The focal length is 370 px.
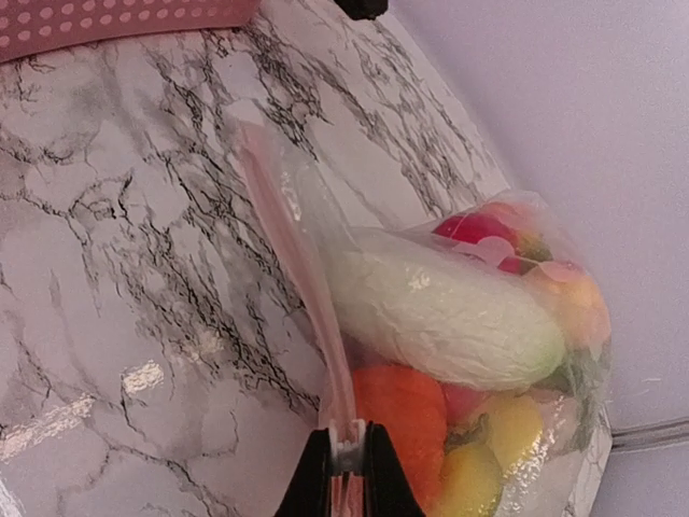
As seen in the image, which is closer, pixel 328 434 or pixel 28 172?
pixel 328 434

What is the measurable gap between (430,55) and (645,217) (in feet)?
1.323

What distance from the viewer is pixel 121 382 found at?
0.502 feet

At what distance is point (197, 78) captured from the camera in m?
0.243

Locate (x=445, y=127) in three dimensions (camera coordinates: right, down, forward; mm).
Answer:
(133, -157, 423)

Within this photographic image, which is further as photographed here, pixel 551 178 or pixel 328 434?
pixel 551 178

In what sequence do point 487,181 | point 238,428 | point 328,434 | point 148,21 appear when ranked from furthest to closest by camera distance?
point 487,181
point 148,21
point 238,428
point 328,434

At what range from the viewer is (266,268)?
223 mm

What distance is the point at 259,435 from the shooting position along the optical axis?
0.183 meters

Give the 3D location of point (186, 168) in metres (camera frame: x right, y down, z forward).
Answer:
(-0.093, -0.054, 0.214)

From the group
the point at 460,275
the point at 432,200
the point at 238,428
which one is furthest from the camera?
the point at 432,200

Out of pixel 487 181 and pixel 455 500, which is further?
pixel 487 181

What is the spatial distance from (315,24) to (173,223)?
0.971ft

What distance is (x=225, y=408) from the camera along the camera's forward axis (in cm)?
17.8

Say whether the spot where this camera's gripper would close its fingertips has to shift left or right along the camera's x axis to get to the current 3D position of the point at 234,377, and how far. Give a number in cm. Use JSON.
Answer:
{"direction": "left", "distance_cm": 5.7}

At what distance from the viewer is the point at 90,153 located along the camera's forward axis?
0.591 feet

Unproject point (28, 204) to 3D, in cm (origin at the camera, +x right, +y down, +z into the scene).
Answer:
(-16.6, -2.8, 15.0)

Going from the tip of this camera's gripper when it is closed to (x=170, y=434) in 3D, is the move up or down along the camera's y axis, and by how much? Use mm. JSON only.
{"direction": "down", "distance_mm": 38}

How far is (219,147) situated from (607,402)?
0.681 meters

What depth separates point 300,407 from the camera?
0.202 m

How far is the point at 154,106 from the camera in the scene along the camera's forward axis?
0.705 ft

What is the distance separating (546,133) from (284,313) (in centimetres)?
44.7

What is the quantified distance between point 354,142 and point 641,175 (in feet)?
1.282

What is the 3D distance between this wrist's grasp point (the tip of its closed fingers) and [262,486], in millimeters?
115

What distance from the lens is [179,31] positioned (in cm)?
24.8

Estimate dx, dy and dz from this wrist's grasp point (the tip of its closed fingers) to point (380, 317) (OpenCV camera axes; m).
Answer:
(0.014, -0.028, 0.042)

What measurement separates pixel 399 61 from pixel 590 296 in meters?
0.377
